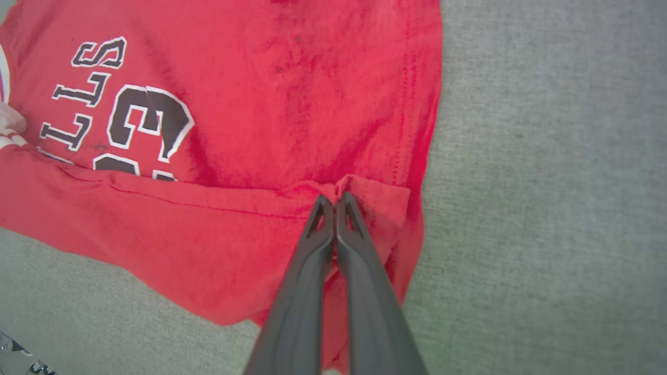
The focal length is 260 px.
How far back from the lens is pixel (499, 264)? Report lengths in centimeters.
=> Somewhere near 11.1 cm.
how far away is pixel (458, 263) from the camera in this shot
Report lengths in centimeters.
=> About 11.5 cm.
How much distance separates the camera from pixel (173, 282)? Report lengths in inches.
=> I'd estimate 5.4 in.
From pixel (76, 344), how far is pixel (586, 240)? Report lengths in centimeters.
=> Best guess: 31.2 cm.
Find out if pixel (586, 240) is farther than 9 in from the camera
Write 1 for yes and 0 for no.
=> 0
